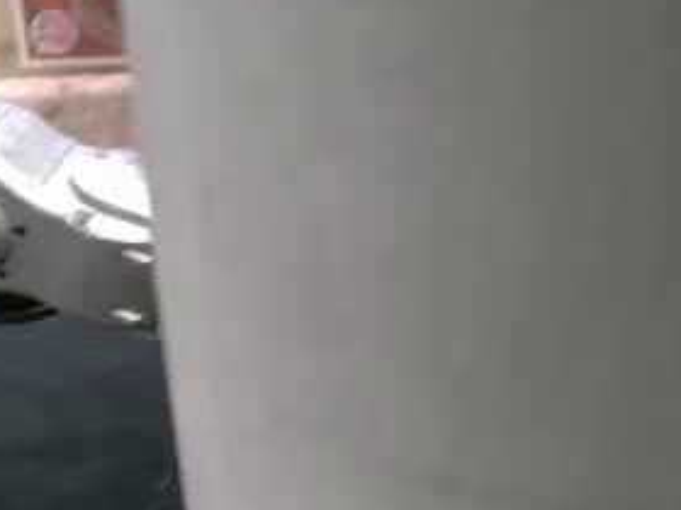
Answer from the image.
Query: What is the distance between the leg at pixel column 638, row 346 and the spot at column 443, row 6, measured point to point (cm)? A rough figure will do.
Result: Best guess: 2 centimeters.
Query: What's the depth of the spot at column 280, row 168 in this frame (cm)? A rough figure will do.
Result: It's about 5 centimeters away.
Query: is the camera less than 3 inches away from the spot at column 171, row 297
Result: yes
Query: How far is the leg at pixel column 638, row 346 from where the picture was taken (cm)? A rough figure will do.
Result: Looks like 5 centimeters.
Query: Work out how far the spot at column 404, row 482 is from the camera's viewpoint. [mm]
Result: Its depth is about 54 millimeters.
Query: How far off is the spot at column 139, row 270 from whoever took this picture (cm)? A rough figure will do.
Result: 32 centimeters.
